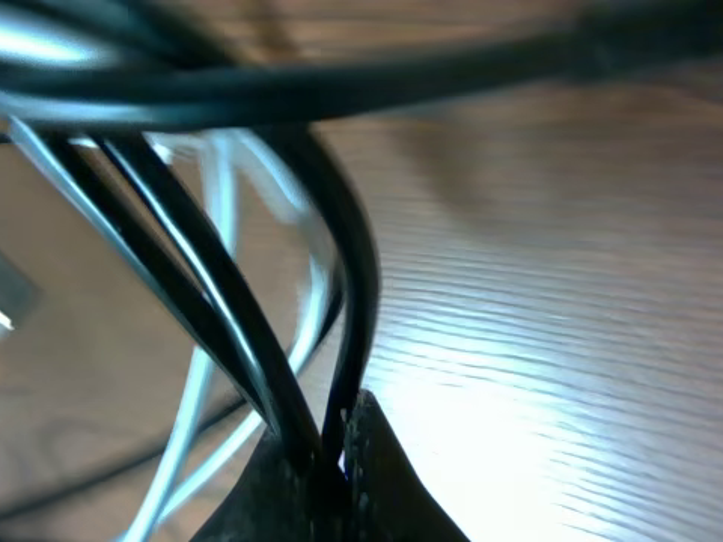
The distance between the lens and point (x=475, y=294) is 7 inches.
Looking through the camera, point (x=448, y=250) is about 7 inches away.
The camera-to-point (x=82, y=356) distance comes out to 12 inches.
